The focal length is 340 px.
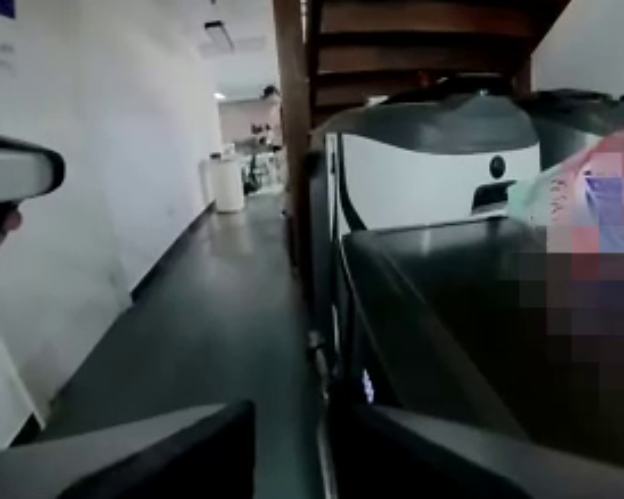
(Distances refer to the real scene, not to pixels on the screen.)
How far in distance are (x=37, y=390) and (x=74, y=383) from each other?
0.774ft

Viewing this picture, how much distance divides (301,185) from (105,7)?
1.98 m

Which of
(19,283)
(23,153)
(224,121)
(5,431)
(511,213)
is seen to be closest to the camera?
(23,153)

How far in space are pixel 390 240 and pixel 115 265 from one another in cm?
209.7

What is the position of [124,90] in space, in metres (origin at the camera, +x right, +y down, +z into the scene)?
(-1.451, -1.235, 2.295)

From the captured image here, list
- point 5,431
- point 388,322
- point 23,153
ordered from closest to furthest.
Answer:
1. point 23,153
2. point 388,322
3. point 5,431

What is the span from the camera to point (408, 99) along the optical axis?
849 millimetres

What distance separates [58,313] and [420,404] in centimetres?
179.5

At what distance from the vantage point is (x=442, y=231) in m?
0.56

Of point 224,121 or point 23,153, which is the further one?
point 224,121

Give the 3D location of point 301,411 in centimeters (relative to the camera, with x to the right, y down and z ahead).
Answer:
(-3.7, 63.1, 126.7)

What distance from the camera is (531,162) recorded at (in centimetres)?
77.3

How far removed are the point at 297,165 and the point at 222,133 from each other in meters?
3.37

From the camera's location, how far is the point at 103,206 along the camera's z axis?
1.98m

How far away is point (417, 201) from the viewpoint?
73.7 cm

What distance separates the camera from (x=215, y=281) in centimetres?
250.5

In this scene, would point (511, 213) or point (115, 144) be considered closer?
point (511, 213)

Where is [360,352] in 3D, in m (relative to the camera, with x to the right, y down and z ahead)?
(0.052, 0.108, 0.351)

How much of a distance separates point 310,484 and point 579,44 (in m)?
2.16

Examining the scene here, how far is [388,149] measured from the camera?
74.4 cm

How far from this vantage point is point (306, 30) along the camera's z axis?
4.898 ft

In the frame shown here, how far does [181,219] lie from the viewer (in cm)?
357.1
